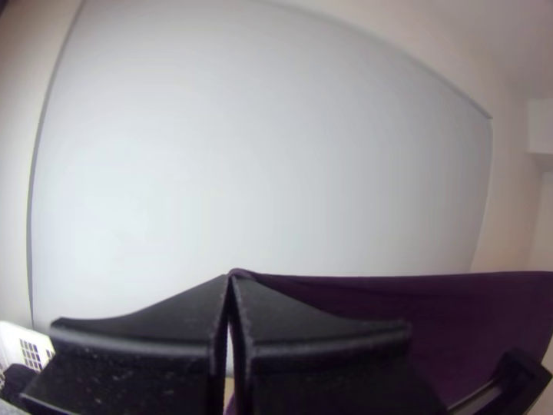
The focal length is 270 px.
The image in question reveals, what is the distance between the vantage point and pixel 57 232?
0.67 m

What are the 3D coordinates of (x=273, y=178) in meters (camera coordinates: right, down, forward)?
(-0.009, -0.085, 0.785)

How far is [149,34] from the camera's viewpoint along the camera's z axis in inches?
26.62

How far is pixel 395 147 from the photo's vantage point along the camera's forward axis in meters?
0.86

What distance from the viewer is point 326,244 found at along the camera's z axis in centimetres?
82.8

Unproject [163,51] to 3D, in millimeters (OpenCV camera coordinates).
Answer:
(-339, -510, 693)

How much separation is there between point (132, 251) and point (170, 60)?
0.63 metres

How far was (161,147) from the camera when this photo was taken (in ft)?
2.36

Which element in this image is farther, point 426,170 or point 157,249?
point 426,170

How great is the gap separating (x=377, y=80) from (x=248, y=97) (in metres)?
0.48

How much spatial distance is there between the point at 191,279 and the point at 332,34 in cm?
96.0

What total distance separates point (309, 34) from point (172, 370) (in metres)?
0.98

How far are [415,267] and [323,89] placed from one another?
72.2 cm

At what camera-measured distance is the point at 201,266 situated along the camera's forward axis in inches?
30.04

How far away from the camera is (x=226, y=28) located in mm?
723

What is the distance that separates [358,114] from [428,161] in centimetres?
34.6

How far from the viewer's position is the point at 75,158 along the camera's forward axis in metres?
0.67

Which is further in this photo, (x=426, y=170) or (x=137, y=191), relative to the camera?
(x=426, y=170)

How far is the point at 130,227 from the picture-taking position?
719mm

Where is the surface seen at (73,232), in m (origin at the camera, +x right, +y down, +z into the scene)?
(-0.662, 0.082, 0.683)
